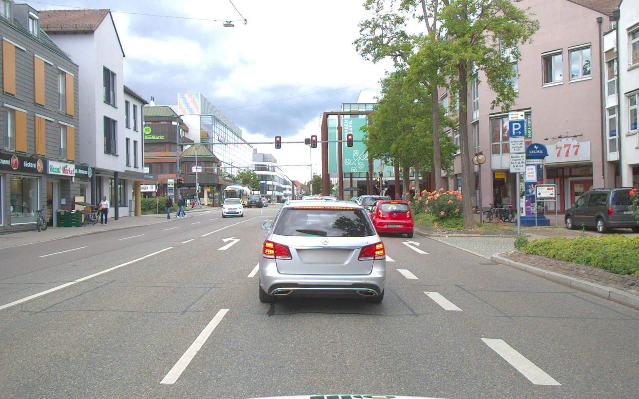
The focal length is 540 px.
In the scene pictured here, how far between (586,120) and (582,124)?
0.35 metres

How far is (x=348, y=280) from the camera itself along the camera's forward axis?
22.7 ft

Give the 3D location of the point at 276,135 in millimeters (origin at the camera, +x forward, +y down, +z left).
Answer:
(45551, -4893, 4078)

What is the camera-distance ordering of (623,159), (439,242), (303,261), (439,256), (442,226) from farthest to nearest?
(623,159) > (442,226) > (439,242) > (439,256) > (303,261)

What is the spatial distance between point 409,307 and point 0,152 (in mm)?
22082

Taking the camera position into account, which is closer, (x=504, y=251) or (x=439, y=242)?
(x=504, y=251)

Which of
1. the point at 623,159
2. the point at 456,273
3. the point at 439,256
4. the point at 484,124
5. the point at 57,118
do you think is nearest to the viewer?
the point at 456,273

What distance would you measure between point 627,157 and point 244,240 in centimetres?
2324

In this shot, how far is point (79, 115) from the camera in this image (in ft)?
103

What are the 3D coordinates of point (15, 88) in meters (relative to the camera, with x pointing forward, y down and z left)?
(24.47, -4.70, 14.07)

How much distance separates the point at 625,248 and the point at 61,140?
2805cm

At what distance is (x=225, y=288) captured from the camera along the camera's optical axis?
8.96 m

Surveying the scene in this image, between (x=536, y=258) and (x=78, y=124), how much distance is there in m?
27.4

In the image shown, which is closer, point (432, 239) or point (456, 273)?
point (456, 273)

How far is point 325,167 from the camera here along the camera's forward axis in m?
75.8

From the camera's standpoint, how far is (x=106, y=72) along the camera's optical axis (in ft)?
120

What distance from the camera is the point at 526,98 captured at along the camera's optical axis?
38.3 metres

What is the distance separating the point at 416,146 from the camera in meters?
32.0

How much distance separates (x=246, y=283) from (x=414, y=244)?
33.2 feet

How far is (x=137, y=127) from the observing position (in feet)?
164

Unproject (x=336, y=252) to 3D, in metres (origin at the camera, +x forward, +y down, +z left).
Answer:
(7.03, 0.70, -0.15)

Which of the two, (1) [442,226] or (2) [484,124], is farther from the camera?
(2) [484,124]

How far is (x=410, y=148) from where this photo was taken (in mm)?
32212
